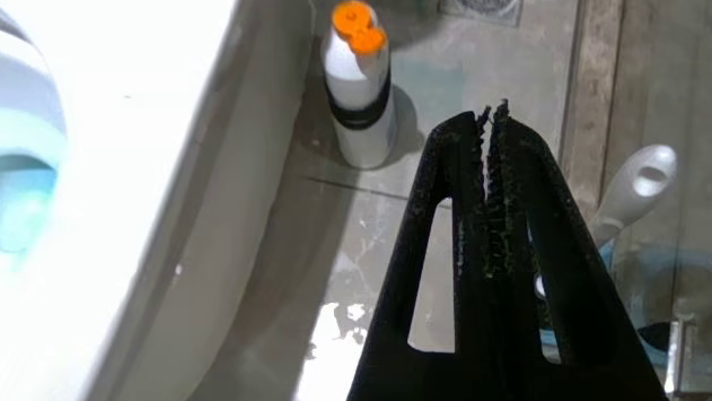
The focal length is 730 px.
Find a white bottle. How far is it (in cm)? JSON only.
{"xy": [354, 52], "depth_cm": 58.1}
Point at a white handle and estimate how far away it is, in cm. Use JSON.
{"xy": [645, 176], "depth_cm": 37.4}
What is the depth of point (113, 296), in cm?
37.9
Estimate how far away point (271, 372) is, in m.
0.757
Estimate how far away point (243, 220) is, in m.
0.717
